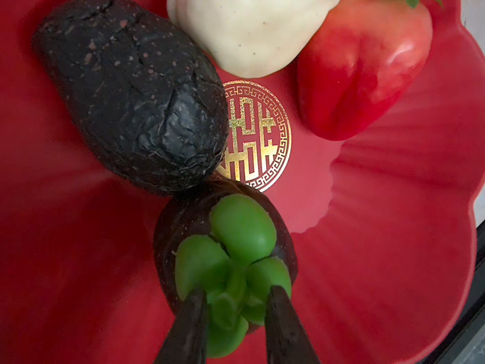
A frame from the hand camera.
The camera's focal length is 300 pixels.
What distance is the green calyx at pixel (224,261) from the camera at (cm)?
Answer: 9.7 centimetres.
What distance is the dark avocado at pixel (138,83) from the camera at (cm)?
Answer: 9.7 centimetres.
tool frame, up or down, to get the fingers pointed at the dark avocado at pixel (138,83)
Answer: Up.
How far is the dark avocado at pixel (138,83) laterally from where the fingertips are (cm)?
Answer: 3.0 centimetres to the left.
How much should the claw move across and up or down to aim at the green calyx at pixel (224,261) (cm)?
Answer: 0.3 centimetres to the left; 1.1 centimetres up.
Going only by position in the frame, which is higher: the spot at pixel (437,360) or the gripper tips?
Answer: The gripper tips.
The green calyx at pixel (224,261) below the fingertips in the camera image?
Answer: No.
